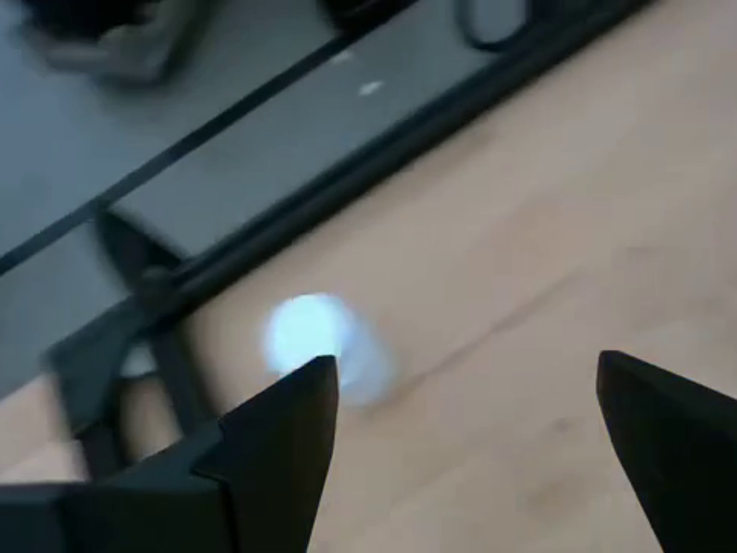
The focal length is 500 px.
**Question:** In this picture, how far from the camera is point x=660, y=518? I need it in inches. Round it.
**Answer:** Roughly 3 inches.

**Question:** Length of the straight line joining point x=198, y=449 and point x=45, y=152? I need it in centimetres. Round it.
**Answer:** Best guess: 210 centimetres.

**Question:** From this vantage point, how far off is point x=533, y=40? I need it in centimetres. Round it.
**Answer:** Roughly 30 centimetres.

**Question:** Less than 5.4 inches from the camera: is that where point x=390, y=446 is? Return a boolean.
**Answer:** false

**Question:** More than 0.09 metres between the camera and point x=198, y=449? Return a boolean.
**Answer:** false

